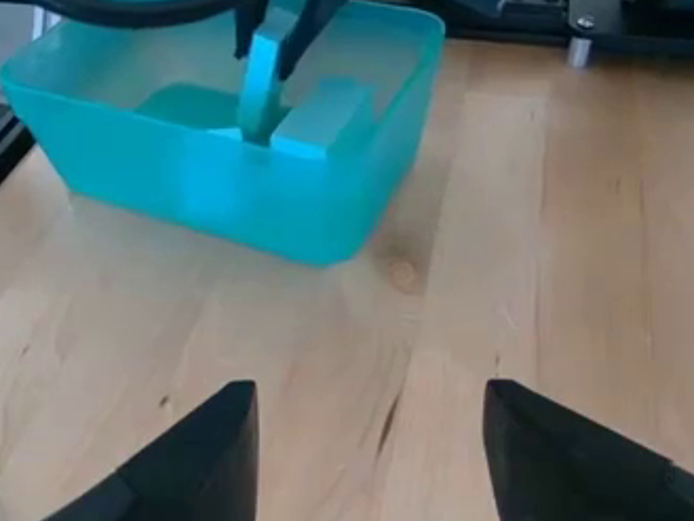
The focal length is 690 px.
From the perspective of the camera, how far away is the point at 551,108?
40.7 cm

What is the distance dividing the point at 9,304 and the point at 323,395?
158 mm

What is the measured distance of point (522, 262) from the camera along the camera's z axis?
0.320m

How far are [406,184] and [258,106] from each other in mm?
101

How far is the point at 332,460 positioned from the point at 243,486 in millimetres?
172

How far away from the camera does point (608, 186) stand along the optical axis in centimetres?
35.7

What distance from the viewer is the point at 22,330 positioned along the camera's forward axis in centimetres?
30.0

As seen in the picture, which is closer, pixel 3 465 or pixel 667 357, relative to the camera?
pixel 3 465

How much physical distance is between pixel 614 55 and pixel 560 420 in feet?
1.347

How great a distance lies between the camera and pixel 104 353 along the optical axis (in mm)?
288

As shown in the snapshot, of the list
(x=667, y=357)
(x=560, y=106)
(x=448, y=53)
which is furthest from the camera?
(x=448, y=53)

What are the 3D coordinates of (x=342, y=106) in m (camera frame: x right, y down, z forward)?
(-0.002, -0.066, 0.295)

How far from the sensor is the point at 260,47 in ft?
0.950

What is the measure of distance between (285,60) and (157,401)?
0.500 ft

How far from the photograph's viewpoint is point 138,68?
0.391 meters

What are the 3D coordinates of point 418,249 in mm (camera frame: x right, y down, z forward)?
(34, -5, 327)

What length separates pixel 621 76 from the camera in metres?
0.429

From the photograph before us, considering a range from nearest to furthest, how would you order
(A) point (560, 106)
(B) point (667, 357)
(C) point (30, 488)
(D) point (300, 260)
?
(C) point (30, 488), (B) point (667, 357), (D) point (300, 260), (A) point (560, 106)

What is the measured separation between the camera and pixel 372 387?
0.272 m

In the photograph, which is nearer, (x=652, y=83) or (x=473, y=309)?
(x=473, y=309)

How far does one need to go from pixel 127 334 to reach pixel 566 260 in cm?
20.4

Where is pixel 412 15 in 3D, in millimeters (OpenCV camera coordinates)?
(30, -113, 321)

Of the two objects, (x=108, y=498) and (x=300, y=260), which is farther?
(x=300, y=260)
